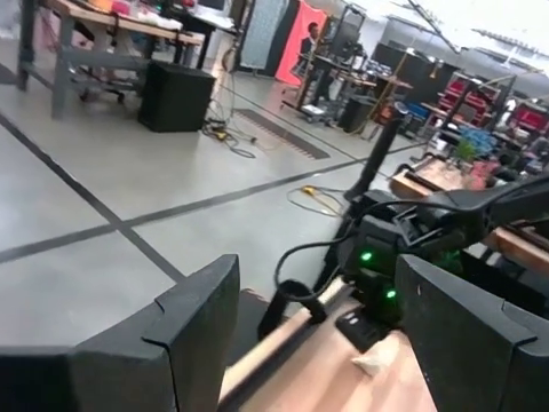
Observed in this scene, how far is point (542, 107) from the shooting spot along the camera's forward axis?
4323 mm

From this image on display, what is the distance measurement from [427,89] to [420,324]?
18.082 ft

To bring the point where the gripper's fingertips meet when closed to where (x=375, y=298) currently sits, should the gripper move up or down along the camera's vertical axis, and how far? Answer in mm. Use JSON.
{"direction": "down", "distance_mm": 109}

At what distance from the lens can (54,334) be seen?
55.63 inches

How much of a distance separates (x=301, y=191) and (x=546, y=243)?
7.042ft

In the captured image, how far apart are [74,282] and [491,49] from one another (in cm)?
501.0

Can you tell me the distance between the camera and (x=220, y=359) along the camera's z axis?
87 millimetres

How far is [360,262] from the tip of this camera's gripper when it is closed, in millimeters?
375

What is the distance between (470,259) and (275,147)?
3.01 m

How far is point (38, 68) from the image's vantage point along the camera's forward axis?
10.760 ft

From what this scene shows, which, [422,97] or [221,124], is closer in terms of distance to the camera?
[221,124]

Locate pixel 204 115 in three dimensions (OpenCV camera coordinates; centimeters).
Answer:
(-69.3, -90.1, 371.1)

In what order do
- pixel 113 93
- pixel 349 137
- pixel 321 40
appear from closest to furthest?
pixel 113 93 → pixel 321 40 → pixel 349 137

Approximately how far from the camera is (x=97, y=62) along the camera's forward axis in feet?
9.97

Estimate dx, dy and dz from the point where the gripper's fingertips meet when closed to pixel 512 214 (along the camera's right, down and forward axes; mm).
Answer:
(277, -10, 330)

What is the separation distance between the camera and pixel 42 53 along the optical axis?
3.43 m

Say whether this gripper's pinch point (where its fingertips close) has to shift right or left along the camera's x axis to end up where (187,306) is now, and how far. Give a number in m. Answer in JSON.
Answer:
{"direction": "left", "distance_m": 0.031}

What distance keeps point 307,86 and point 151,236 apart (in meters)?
4.05

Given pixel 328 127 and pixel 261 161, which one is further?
pixel 328 127

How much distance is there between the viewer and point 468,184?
1.79m

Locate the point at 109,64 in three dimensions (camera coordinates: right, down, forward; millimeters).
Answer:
(-1370, -1174, 3123)

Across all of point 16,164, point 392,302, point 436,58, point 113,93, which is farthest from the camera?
point 436,58

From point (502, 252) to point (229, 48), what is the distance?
401.9cm

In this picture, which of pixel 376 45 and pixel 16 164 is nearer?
pixel 16 164

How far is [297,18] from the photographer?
5.61m

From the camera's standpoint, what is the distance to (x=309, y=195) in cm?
338.3

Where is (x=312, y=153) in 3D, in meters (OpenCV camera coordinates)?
(0.469, -0.628, 4.481)
